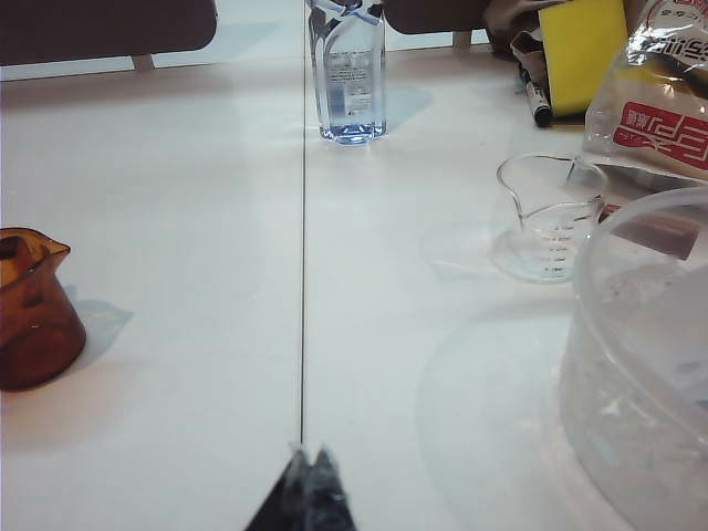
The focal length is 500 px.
The distance between the lens and the spot at pixel (x=675, y=175) is 32.4 cm.
The distance between the lens and the spot at pixel (x=440, y=392) is 23.8 cm.
The distance between the lens and the spot at pixel (x=292, y=251) is 33.0 cm.
The distance between the lens and the spot at pixel (x=84, y=148) is 46.7 cm.
